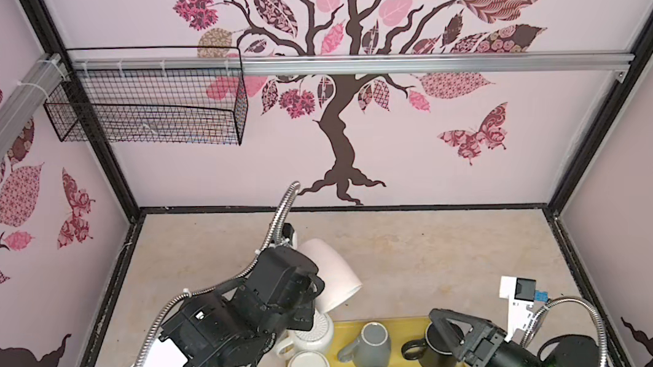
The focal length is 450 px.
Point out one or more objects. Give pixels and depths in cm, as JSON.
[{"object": "grey mug", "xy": [369, 353], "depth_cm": 88.0}, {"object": "black wire basket", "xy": [131, 89], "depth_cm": 96.0}]
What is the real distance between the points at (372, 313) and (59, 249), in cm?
69.1
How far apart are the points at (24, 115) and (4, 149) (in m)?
0.10
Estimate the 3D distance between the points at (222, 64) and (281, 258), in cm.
61.8
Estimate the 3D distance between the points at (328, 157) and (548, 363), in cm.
77.0
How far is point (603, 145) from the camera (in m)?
1.09
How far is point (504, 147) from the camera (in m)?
1.16
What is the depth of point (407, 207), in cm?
123.8
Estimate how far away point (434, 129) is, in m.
1.11
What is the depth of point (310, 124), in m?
1.09
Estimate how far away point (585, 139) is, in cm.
110.5
